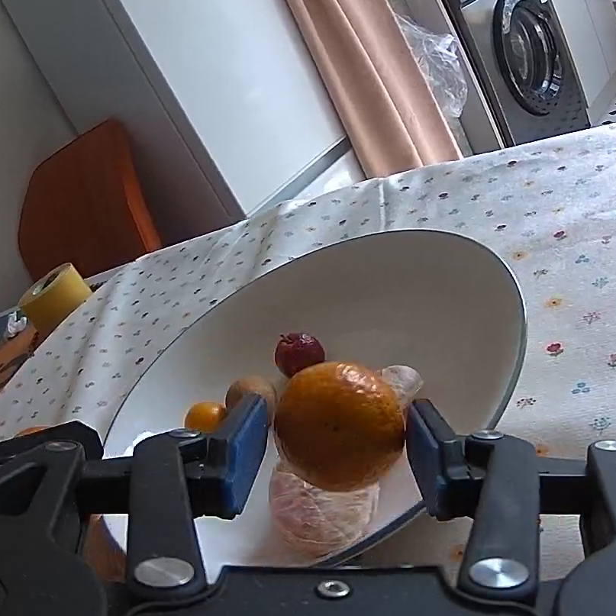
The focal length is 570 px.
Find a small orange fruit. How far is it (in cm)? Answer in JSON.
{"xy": [339, 424], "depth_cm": 12.7}
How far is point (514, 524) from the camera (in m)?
0.067
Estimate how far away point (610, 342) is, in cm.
21.3
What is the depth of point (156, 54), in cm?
92.5
